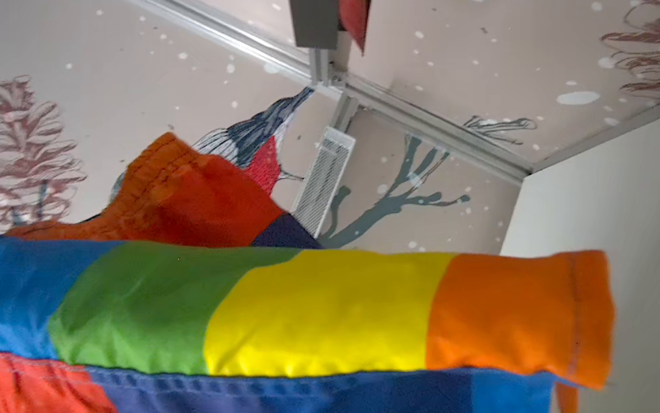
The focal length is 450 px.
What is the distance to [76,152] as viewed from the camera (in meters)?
0.865

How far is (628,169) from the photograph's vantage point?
1.515 feet

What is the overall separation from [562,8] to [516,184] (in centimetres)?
44.5

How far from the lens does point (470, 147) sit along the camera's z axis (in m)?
0.837

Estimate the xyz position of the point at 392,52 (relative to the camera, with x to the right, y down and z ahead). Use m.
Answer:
(0.103, -0.226, 0.712)

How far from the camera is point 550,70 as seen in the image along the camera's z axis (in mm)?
547

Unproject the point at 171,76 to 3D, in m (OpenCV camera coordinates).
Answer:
(-0.264, -0.211, 0.875)

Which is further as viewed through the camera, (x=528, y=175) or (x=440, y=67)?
(x=528, y=175)

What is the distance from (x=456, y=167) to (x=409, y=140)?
10.2 cm

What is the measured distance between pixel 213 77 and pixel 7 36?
1.053 ft

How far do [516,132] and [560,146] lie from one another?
0.252ft

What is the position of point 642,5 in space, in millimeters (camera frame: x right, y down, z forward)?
(299, -182, 388)

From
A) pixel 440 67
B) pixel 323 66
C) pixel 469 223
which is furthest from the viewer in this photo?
pixel 469 223

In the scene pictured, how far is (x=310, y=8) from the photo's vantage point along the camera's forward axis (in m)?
0.345

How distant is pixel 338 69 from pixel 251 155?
212 millimetres

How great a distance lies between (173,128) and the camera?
868mm

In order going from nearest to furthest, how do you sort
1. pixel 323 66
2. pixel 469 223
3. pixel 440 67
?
1. pixel 440 67
2. pixel 323 66
3. pixel 469 223

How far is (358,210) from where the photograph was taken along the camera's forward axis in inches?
33.43

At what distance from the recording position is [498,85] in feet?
2.102

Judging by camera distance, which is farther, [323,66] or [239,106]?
[239,106]

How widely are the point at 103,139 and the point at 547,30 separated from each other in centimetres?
73.1

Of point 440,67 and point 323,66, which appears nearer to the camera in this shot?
point 440,67

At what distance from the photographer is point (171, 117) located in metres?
0.869
